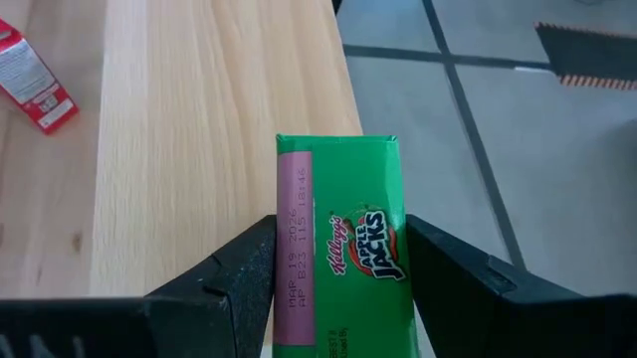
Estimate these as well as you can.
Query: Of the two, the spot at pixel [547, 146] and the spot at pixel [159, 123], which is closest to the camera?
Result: Looks like the spot at pixel [159, 123].
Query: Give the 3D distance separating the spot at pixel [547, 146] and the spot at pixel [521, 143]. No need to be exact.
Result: That's roughly 0.2 meters.
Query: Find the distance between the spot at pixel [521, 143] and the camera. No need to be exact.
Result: The camera is 1.7 meters from the spot at pixel [521, 143].
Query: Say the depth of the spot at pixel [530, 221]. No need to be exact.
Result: The depth is 1.6 meters.
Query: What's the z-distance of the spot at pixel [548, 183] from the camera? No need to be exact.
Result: It's 1.7 meters away.
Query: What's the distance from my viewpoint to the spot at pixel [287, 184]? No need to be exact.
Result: It's roughly 0.1 meters from the lens.
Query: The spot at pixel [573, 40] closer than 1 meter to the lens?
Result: no
